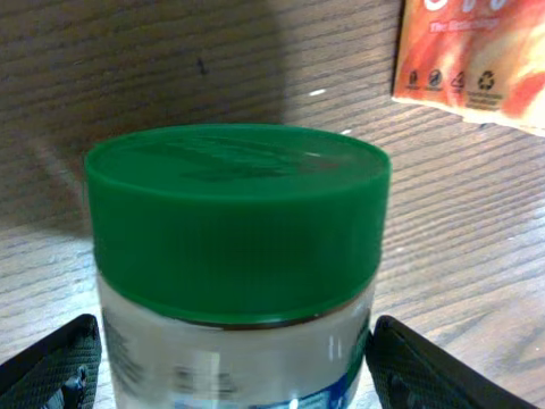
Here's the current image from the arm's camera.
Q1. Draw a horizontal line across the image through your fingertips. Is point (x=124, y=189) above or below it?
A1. Above

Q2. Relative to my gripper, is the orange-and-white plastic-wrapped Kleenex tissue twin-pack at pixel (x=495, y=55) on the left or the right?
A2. right

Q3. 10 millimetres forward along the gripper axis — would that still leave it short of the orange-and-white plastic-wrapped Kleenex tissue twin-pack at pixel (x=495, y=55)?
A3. Yes

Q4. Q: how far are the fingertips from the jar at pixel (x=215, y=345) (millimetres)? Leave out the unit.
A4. 26

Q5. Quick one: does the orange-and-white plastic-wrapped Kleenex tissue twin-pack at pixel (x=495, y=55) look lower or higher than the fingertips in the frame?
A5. Higher

